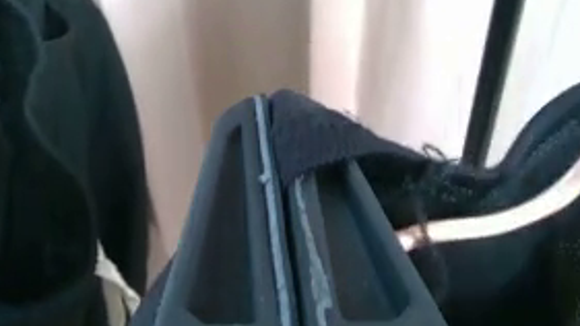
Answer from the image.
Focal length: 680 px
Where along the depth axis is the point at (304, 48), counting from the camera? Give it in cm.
73.3 centimeters.
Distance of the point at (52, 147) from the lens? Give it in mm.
347 millimeters.
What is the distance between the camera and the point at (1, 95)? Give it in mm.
377 millimeters.
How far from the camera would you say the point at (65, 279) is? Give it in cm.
32.5 centimeters.
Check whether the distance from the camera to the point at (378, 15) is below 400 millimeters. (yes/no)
No.
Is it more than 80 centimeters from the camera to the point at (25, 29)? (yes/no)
No.
